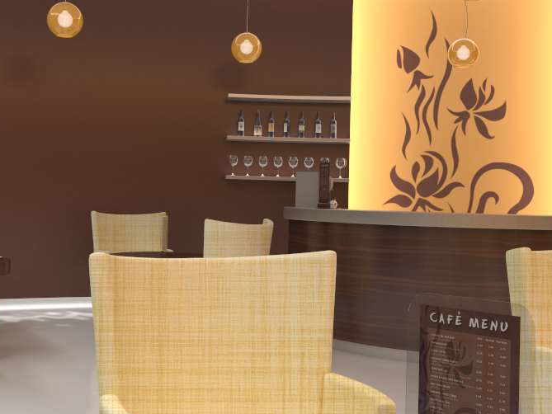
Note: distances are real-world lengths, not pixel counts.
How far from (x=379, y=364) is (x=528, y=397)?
431 centimetres

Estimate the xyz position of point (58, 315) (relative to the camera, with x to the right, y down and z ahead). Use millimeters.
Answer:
(-2088, 1039, 6964)

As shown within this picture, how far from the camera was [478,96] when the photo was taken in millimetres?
8409

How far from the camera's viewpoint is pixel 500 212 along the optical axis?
8355 millimetres

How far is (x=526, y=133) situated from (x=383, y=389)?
466cm

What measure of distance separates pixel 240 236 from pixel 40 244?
314 cm

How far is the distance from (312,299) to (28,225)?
5825 millimetres

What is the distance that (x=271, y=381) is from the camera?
213 cm

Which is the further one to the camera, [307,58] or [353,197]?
[353,197]

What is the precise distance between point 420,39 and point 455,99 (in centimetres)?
82

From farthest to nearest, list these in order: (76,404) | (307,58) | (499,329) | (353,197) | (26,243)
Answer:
1. (353,197)
2. (307,58)
3. (26,243)
4. (76,404)
5. (499,329)

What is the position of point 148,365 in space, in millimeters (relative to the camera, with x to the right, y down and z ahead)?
(-343, 428, 1976)

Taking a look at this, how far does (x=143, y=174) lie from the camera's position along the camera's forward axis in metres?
7.76

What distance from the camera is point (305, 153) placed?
8.03m

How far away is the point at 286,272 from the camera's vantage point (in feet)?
7.08

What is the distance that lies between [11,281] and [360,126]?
432 cm

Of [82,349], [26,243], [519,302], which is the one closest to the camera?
[519,302]

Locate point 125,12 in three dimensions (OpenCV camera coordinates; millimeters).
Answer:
(-1607, -2068, 7667)

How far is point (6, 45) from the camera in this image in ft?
23.6

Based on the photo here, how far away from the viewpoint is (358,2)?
28.7 feet

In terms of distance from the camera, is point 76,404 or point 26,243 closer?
point 76,404

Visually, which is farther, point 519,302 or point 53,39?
point 53,39

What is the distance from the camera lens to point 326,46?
8009mm
